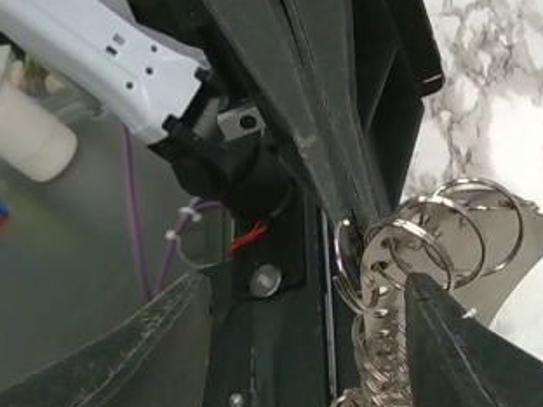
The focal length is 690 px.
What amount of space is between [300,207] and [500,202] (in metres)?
0.457

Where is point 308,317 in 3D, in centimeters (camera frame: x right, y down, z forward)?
(3.1, 9.1, 54.7)

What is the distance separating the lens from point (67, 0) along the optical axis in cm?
48.9

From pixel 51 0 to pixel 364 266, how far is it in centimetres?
39.9

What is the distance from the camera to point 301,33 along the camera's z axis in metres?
0.175

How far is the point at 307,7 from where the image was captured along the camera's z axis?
17.5 centimetres

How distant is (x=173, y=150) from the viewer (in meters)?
0.539

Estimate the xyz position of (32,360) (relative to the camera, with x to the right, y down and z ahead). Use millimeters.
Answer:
(-236, 156, 702)

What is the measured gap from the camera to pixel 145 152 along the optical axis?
2.582 ft

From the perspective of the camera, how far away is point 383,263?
0.515 feet

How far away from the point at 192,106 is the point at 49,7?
12.0cm

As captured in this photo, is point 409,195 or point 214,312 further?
point 214,312

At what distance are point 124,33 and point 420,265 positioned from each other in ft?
1.331

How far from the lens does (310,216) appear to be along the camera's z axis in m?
0.598

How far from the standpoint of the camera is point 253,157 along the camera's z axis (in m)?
0.574

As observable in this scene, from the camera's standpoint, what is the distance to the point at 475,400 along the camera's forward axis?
7.7 cm

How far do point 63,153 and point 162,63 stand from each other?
37.9 centimetres

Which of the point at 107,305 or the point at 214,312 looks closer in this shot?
the point at 214,312

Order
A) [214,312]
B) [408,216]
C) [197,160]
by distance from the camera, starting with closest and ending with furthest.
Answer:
[408,216] → [197,160] → [214,312]

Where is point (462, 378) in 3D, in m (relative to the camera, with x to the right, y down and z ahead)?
(0.024, 0.022, 0.085)

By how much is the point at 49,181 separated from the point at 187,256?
0.293m

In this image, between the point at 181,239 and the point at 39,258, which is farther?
the point at 39,258

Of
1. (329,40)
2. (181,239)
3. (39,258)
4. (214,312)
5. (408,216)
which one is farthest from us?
(39,258)
